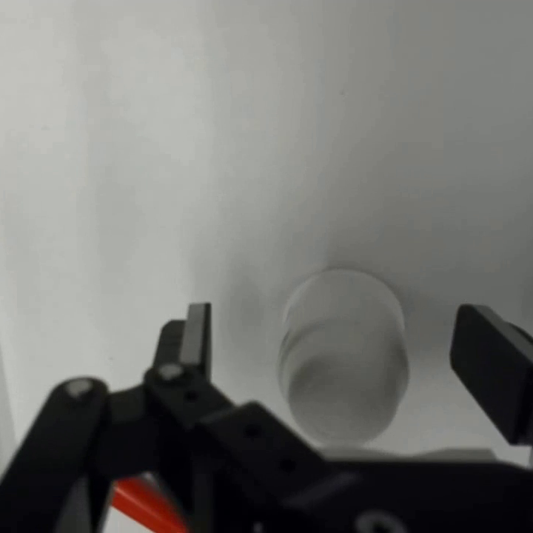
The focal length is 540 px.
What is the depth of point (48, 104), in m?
0.216
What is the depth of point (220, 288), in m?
0.219
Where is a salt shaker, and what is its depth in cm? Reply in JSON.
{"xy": [345, 363], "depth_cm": 13.3}
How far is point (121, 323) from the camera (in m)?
0.232
